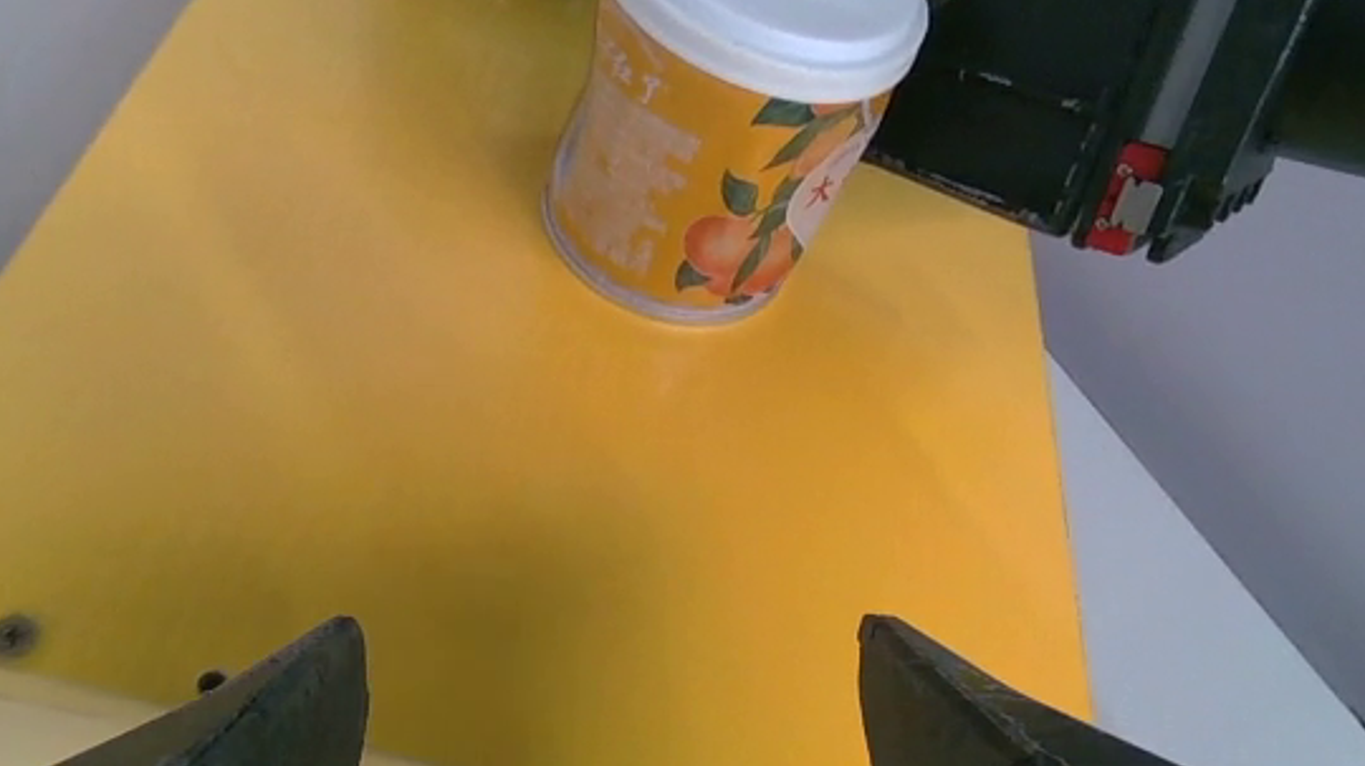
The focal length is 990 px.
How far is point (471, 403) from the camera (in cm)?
20.7
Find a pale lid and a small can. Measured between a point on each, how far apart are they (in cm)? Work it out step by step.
Pale lid: pixel (800, 6), depth ≈ 17.9 cm
Small can: pixel (759, 36), depth ≈ 17.4 cm
Offset in the image plane ≈ 1.2 cm
Depth offset = 17.9 - 17.4 = 0.5 cm
Straight-line distance = √(offset in the image plane² + depth offset²) = √(1.2² + 0.5²) = 1.3 cm
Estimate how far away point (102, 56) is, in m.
0.522
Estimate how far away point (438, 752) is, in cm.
16.8
